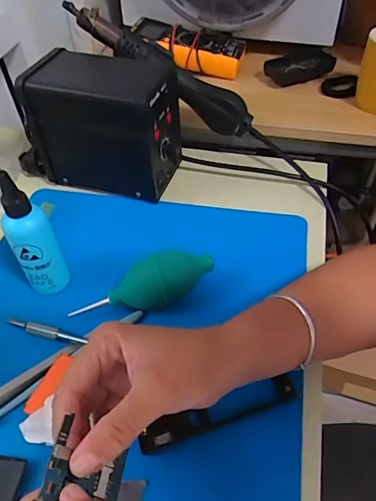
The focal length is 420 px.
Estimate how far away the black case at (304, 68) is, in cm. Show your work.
Endpoints: (267, 77), (333, 56)
Actual span ~ 10.9 cm
Span in pixels = sqrt((333 - 267)**2 + (77 - 56)**2) = 69 px
Distance from the camera = focal length * actual span / span in pixels = 420 * 10.9 / 69 = 66.3 cm
